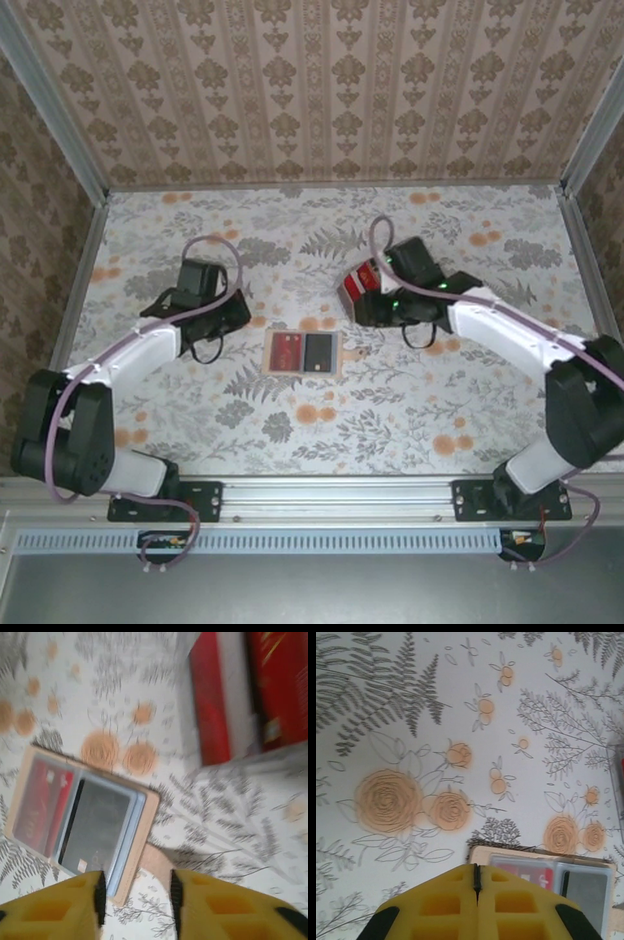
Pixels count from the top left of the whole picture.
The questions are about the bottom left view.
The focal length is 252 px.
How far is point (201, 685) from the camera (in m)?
0.16
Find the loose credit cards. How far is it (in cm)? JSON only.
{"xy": [288, 683], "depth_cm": 11.9}
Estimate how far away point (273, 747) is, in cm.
12.7
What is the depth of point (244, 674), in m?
0.13
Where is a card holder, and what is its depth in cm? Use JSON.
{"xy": [141, 819], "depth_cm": 20.9}
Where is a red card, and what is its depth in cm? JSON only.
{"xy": [41, 802], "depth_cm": 24.9}
